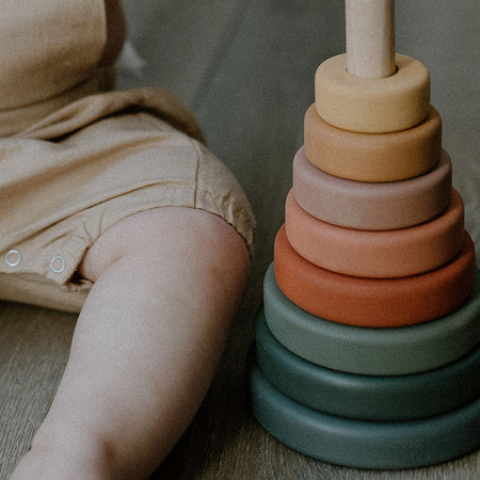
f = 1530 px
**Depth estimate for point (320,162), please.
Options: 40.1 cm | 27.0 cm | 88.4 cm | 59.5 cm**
59.5 cm

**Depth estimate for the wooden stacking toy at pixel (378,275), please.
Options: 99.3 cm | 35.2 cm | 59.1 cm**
59.1 cm

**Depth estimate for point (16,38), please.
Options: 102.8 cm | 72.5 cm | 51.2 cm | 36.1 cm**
72.5 cm

